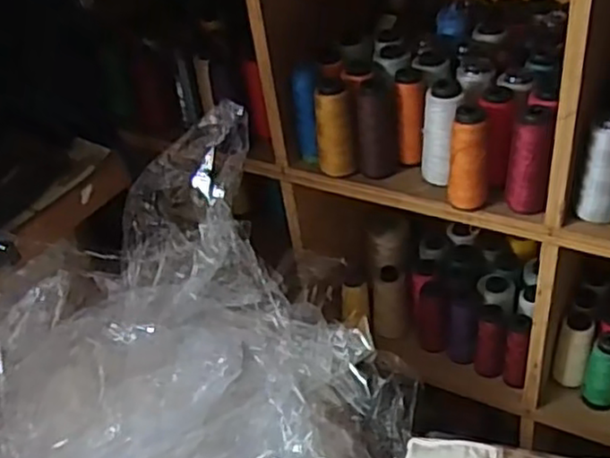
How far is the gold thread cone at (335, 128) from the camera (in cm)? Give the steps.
Endpoints: (331, 79), (338, 178)
Real size ≈ 11.8 cm
Size in pixels = √((338 − 331)² + (178 − 79)²) = 99 px
Focal length ≈ 680 px
Distance from the camera = focal length × real size / size in pixels = 680 × 11.8 / 99 = 81.1 cm
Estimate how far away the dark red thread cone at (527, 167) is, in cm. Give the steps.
Endpoints: (536, 105), (523, 215)
Real size ≈ 11.6 cm
Size in pixels = √((536 − 523)² + (215 − 105)²) = 111 px
Distance from the camera = focal length × real size / size in pixels = 680 × 11.6 / 111 = 71.1 cm
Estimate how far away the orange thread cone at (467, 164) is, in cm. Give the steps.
Endpoints: (468, 104), (467, 211)
Real size ≈ 11.5 cm
Size in pixels = √((468 − 467)² + (211 − 104)²) = 107 px
Distance from the camera = focal length × real size / size in pixels = 680 × 11.5 / 107 = 73.1 cm
